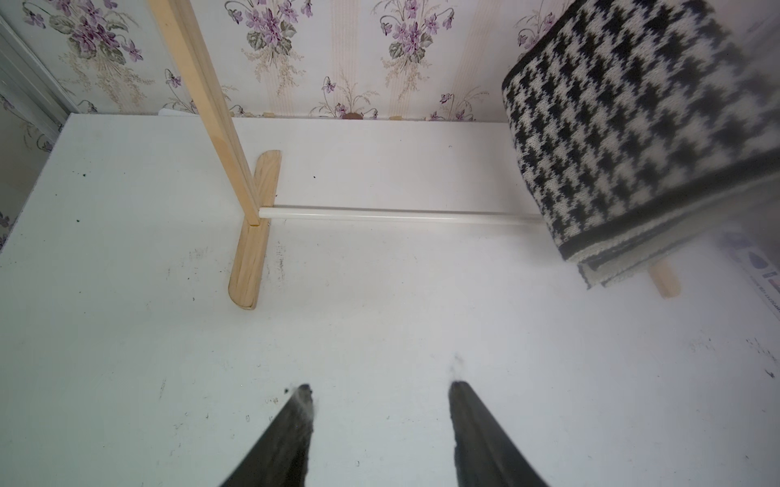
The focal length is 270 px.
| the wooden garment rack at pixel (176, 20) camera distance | 17.2 cm |
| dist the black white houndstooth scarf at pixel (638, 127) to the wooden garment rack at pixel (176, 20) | 34.3 cm |
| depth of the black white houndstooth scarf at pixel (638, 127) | 22.2 cm |
